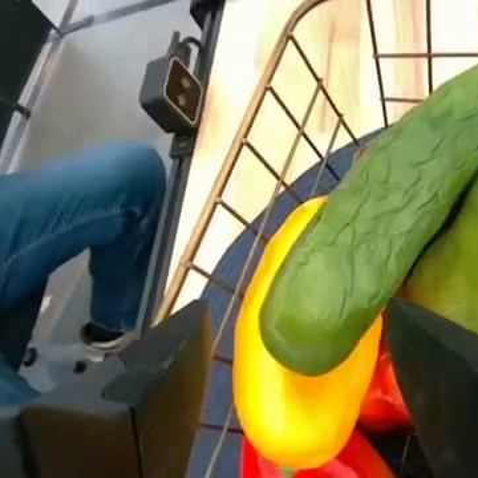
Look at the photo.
What is the position of the cucumber expressed in the camera frame? Axes: x right, y down, z forward. Answer in centimetres.
=> 3.4, -0.3, 12.8
